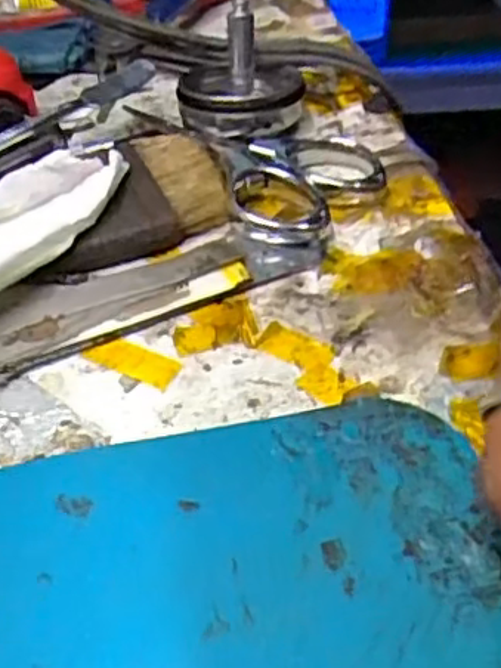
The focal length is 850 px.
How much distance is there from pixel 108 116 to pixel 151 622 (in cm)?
19.6

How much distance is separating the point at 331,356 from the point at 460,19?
1081 millimetres

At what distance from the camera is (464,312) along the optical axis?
0.212 m

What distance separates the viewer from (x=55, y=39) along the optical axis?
326 mm

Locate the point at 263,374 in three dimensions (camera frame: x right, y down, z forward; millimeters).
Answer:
(3, 10, 203)

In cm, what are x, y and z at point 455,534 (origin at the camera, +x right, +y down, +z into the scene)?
(3.9, 3.9, 16.6)

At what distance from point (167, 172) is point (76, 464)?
0.341 feet

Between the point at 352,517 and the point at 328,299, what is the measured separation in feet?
0.221

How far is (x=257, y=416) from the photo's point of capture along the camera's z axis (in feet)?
0.637

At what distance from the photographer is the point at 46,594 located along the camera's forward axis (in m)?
0.160

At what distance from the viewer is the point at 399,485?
0.175 meters

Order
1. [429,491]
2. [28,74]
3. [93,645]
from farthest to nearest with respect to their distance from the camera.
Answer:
[28,74] > [429,491] > [93,645]

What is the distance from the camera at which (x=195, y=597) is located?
0.519ft

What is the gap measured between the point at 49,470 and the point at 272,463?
0.160ft

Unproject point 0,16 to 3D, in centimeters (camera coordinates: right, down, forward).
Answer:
(-10.4, -13.1, 35.1)

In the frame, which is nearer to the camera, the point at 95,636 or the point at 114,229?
the point at 95,636

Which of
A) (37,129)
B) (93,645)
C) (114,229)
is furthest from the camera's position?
(37,129)

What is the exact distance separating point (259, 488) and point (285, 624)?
0.031 meters

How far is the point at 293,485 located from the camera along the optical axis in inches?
6.96

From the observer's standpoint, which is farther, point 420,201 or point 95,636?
point 420,201

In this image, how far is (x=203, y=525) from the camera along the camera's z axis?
0.170 meters

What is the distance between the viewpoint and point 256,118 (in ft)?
0.883
